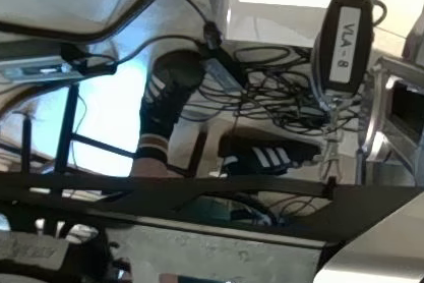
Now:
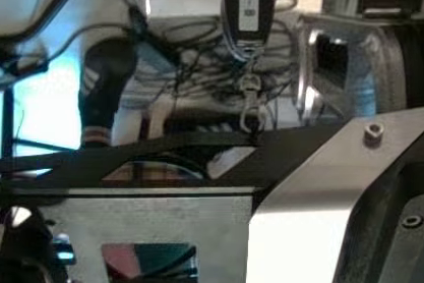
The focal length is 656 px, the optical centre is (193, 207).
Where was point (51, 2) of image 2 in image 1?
[130, 8]
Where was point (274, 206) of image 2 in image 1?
[343, 264]
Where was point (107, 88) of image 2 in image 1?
[171, 97]
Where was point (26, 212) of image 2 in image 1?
[93, 231]
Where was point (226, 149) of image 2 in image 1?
[299, 197]
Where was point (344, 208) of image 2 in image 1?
[413, 276]
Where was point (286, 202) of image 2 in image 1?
[356, 262]
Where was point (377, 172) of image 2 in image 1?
out of view
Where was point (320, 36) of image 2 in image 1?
[398, 82]
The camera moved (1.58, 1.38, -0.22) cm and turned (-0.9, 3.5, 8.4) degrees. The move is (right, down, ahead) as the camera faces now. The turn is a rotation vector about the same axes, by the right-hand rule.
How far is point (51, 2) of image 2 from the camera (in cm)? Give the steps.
Match in image 1: (130, 8)
Lens distortion: small
Corrected for the turn = (130, 8) rotated by (0.9, -3.5, -8.4) degrees = (59, 9)
Shift in x = 59 - 51 = 8 px, too small to triangulate
Estimated depth ~ 125.7 cm
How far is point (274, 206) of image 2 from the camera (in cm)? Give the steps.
Match in image 1: (343, 264)
Lens distortion: small
Corrected for the turn = (343, 264) rotated by (0.9, -3.5, -8.4) degrees = (307, 234)
Shift in x = 307 - 274 = 33 px
Pixels from centre = 307 - 193 = 114 px
Depth = (focal length * move right - pixels from centre * move ahead) / shift = (656 * 1.58 - 114 * (-0.22)) / 33 = (1036.48 - (-25.08)) / 33 = 1061.56 / 33 = 32.2 cm
